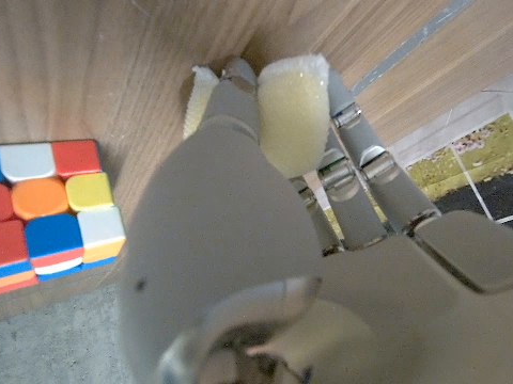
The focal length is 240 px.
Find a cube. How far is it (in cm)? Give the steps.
Location: (27, 159)
Endpoints: (25, 145), (28, 178)
Size in the image = sqrt((28 - 25)^2 + (178 - 145)^2) = 33 px
True size ≈ 1.6 cm
Distance = focal length * true size / size in the image = 240 * 1.6 / 33 = 11.6 cm
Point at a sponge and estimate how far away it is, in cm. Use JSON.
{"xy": [204, 76], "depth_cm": 11.5}
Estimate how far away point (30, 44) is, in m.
0.080
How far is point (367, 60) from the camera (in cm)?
16.4
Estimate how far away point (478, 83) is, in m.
0.303
